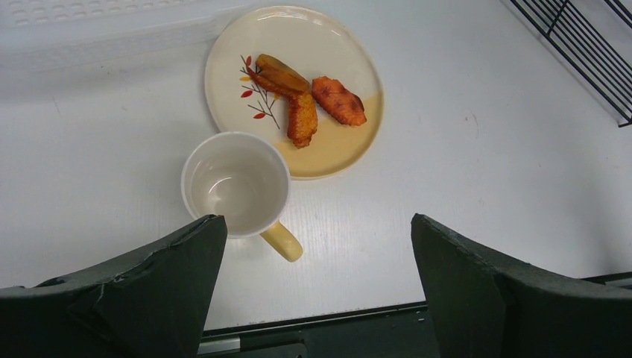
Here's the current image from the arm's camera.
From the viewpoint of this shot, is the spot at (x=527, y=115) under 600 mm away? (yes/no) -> Yes
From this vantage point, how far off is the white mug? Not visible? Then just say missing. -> About 328 mm
